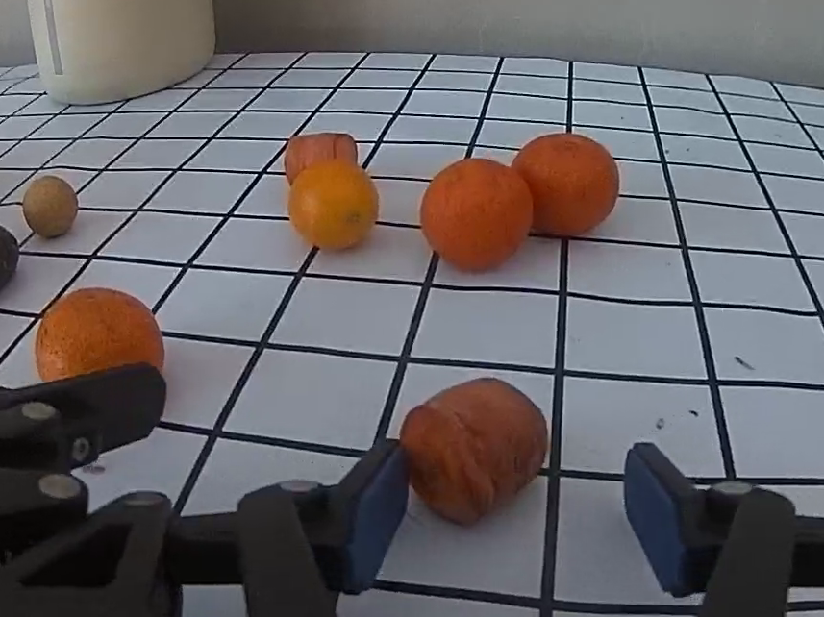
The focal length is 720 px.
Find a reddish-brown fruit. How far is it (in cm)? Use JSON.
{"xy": [475, 444], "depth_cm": 15.9}
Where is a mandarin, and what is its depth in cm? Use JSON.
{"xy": [95, 327], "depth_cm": 17.6}
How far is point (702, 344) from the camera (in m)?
0.233
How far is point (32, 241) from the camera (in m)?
0.268
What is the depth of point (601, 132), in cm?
38.1
